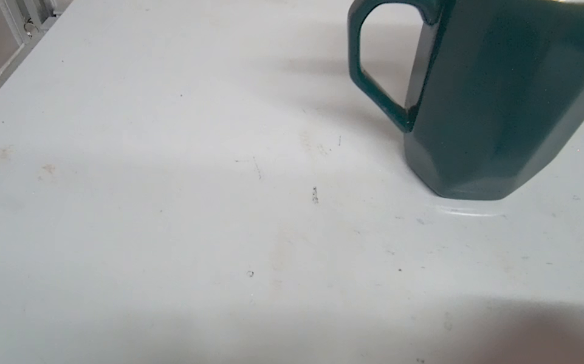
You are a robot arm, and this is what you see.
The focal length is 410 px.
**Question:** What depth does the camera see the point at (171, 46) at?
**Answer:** 338 mm

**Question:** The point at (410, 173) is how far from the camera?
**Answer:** 249 mm

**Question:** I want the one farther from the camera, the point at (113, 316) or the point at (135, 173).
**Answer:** The point at (135, 173)

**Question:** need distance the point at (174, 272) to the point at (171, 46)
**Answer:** 210 mm

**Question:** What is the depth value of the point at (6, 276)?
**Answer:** 189 mm

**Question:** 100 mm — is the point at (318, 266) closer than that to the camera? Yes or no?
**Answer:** No

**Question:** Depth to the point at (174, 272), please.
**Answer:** 196 mm

